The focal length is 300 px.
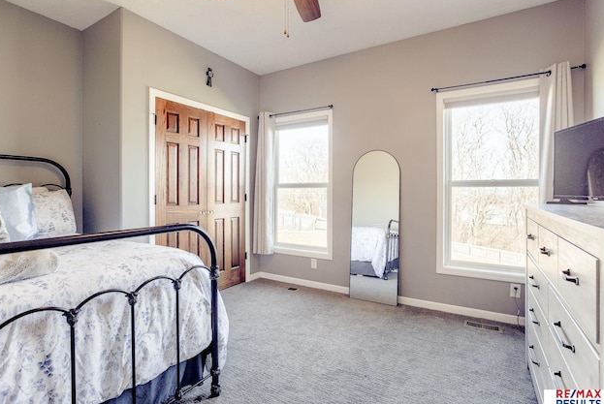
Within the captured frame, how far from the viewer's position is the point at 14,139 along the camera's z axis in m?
2.63

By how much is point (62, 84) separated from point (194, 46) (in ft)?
4.33

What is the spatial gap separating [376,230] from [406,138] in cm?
104

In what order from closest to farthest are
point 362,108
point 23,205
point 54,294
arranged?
point 54,294 < point 23,205 < point 362,108

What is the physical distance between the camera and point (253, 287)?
3.75 meters

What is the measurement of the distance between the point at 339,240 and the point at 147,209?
209cm

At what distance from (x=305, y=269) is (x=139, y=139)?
2.36 m

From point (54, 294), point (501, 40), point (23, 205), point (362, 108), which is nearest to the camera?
point (54, 294)

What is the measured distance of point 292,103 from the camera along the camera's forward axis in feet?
12.8

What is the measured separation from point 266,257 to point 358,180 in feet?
5.48

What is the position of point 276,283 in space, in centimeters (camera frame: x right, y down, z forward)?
(-33, 106, 392)

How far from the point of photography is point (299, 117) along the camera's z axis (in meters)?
3.84

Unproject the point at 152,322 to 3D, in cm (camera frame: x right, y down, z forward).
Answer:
(-75, 60, 151)

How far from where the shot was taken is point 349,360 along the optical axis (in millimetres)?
2092

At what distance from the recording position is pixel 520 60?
8.70ft

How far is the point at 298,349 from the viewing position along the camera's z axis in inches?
88.6

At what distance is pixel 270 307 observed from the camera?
3071 mm

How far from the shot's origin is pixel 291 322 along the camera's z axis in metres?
2.73

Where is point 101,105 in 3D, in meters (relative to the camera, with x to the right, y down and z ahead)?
(-1.90, -0.92, 2.85)

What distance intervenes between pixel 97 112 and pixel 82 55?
69 cm

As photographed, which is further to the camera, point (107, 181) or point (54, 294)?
point (107, 181)

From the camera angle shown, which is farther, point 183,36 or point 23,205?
point 183,36

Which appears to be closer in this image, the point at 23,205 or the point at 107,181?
the point at 23,205
